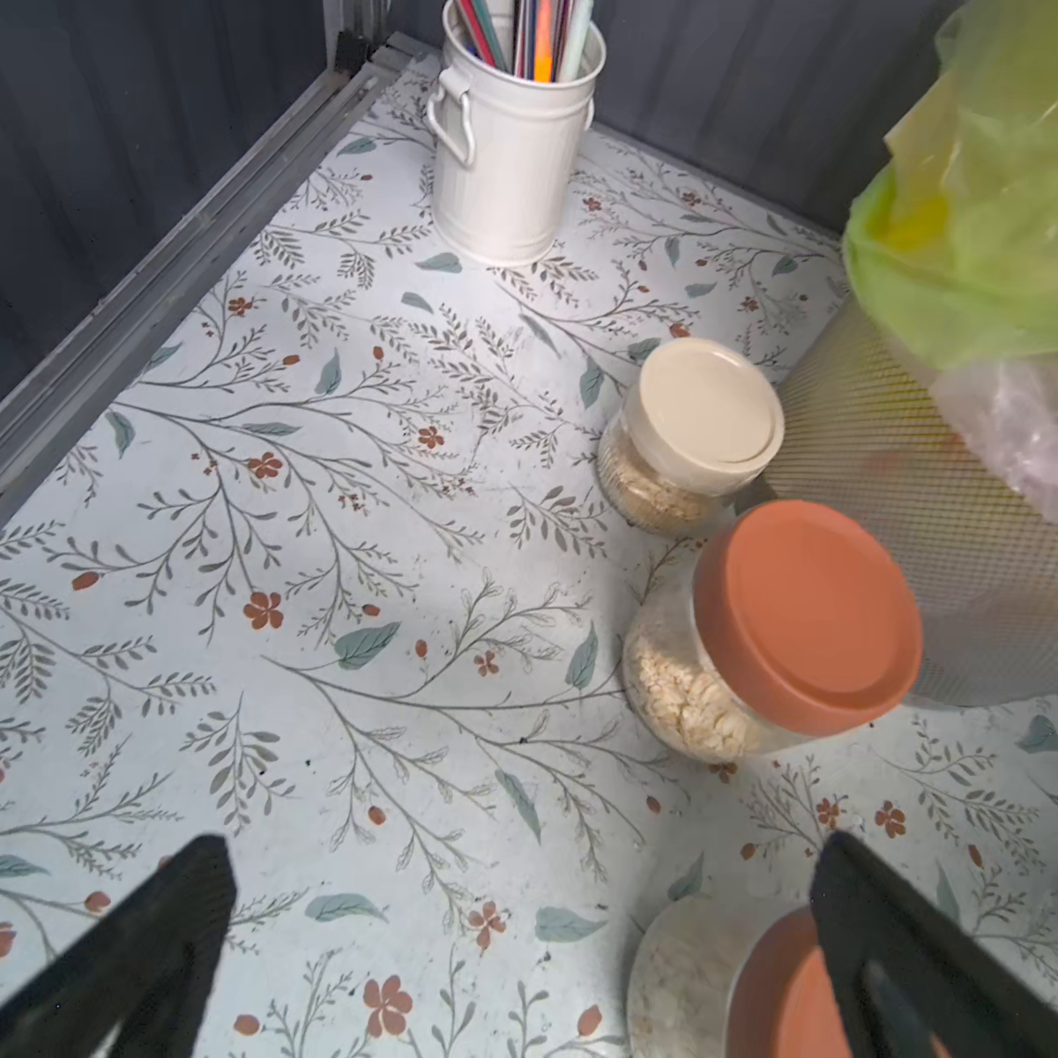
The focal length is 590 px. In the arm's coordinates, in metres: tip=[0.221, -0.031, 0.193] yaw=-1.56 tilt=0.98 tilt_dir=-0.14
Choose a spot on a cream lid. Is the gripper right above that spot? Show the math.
Cream lid: at (703, 416)
Where the gripper would land: (431, 867)
Offset right in the picture ≈ 0.116 m
Offset up in the picture ≈ 0.184 m
Picture right, in the arm's axes = (cos(yaw), sin(yaw)) = (cos(-1.56), sin(-1.56)) = (0.011, -1.000)
Picture up, in the arm's axes = (-sin(yaw), cos(yaw)) = (1.000, 0.011)
Move = offset right × picture right + offset up × picture up = 0.116 × (0.011, -1.000) + 0.184 × (1.000, 0.011) = (0.185, -0.114) m
New position = tip + move = (0.221, -0.031) + (0.185, -0.114) = (0.406, -0.145) m
Length of the move = √(0.185² + (-0.114)²) = 0.217 m
Lined up (within 0.02 m)? 0.217 ≥ 0.02, so no
